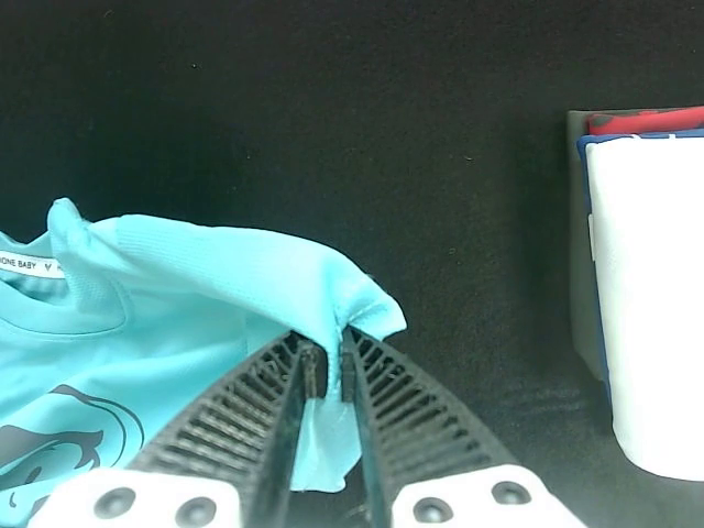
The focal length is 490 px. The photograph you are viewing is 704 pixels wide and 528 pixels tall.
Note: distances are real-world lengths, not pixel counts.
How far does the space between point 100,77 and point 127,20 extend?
0.04 metres

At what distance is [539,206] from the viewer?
27.7 cm

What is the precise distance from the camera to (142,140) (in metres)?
0.30

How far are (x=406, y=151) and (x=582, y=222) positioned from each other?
4.15 inches

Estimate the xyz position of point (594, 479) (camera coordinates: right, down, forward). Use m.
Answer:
(0.117, 0.112, 0.259)

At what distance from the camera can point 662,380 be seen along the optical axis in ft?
0.66

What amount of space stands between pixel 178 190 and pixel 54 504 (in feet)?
0.81

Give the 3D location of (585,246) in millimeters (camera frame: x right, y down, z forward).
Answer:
(118, -10, 270)

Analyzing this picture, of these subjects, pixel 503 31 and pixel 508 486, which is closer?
pixel 508 486

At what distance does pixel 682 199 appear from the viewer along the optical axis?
20.4 cm

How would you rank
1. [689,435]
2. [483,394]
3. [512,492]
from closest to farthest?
[512,492] → [689,435] → [483,394]

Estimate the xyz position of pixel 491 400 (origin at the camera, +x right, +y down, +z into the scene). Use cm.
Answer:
(6.6, 7.4, 26.8)

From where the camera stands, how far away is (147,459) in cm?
8.7

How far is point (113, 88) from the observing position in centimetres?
30.4

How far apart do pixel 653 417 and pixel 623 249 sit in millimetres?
69

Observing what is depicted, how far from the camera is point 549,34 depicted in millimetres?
286

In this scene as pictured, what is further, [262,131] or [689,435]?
[262,131]

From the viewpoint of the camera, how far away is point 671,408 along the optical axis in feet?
0.65

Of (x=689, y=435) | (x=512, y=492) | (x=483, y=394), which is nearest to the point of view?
(x=512, y=492)

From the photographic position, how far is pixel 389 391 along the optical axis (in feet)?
0.36

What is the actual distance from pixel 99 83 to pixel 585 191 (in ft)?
0.94

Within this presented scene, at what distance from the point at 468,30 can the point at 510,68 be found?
0.03m

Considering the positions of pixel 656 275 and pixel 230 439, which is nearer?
pixel 230 439
